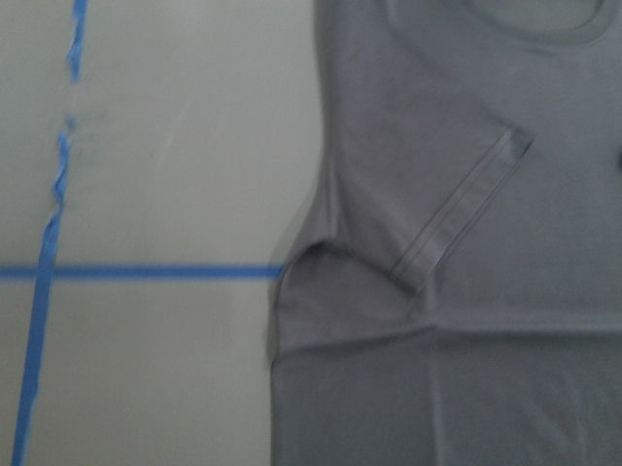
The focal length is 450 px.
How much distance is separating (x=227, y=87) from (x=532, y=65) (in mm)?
264

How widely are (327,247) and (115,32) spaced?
0.756 feet

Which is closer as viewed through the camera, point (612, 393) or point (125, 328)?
point (125, 328)

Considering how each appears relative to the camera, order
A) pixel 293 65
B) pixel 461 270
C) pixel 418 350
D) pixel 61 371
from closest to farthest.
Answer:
1. pixel 61 371
2. pixel 418 350
3. pixel 461 270
4. pixel 293 65

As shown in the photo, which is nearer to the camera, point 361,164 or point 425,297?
point 425,297

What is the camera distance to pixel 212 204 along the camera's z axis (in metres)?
0.316

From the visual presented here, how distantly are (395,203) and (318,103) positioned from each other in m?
0.099

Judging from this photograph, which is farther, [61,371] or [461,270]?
[461,270]

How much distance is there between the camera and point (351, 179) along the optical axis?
0.336 meters

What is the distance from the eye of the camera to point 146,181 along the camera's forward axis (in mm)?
314

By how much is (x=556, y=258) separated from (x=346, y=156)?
17.6 centimetres

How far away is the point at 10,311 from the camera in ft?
0.909

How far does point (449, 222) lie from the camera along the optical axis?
1.100 feet

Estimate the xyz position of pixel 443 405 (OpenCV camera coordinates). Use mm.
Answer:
(87, 112, 297)

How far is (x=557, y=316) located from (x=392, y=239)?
0.132 metres

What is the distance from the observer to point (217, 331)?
0.956 feet

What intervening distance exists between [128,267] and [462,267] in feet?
0.755

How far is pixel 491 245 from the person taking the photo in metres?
0.335

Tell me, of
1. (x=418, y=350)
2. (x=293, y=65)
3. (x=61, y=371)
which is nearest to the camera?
(x=61, y=371)

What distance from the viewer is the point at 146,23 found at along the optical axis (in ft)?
1.149

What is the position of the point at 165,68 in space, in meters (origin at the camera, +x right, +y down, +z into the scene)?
(-0.110, -0.127, 0.341)

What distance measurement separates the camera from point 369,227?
32.5 cm

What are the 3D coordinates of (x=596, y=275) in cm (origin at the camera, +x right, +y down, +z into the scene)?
(21.6, 3.0, 34.1)
